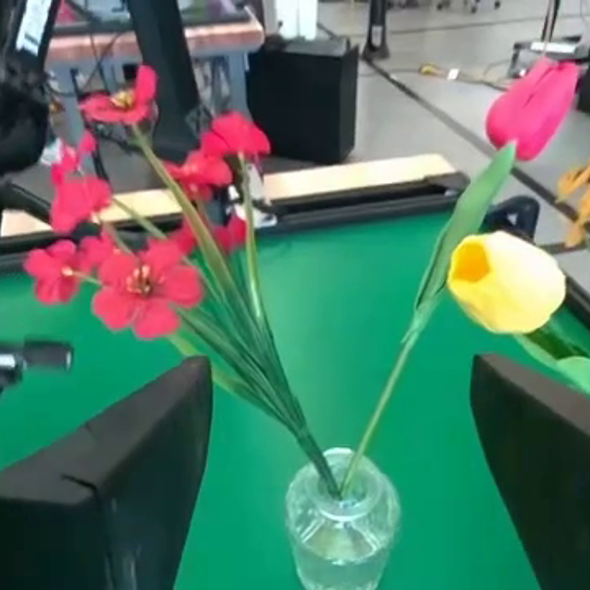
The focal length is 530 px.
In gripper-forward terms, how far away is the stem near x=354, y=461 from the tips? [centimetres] around 17 cm
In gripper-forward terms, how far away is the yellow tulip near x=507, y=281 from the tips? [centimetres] around 7 cm
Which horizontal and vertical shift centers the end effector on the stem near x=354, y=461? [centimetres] 3 cm to the right, 15 cm down
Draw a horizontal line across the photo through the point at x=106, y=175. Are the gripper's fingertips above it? no
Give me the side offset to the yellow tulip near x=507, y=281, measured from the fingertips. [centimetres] 6 cm to the right
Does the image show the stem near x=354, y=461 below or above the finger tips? below
